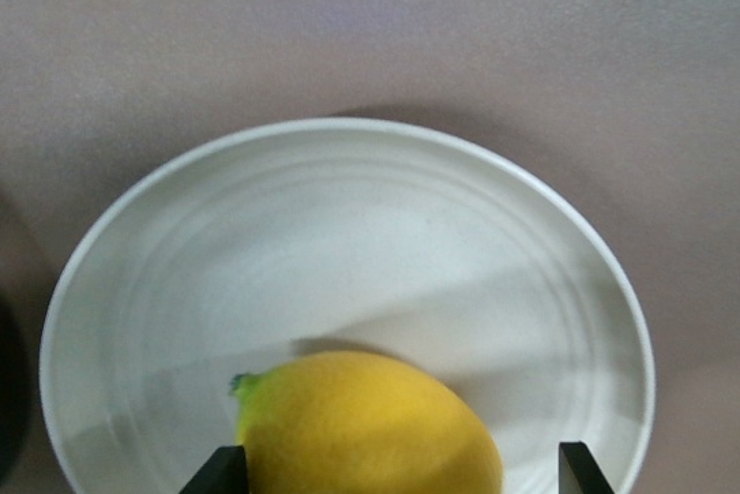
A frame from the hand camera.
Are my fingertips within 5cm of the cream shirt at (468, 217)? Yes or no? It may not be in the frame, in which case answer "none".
none
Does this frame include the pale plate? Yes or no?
Yes.
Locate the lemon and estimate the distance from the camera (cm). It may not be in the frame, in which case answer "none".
(368, 461), 14.3cm
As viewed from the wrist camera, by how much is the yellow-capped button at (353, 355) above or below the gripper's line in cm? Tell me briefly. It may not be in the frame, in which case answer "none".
none
